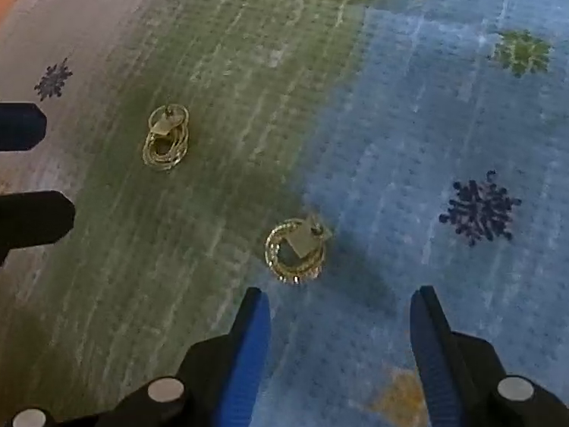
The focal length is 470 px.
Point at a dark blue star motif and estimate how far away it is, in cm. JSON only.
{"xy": [479, 210], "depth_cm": 13.7}
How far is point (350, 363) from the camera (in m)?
0.13
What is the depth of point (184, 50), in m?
0.18
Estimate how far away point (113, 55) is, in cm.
18.5
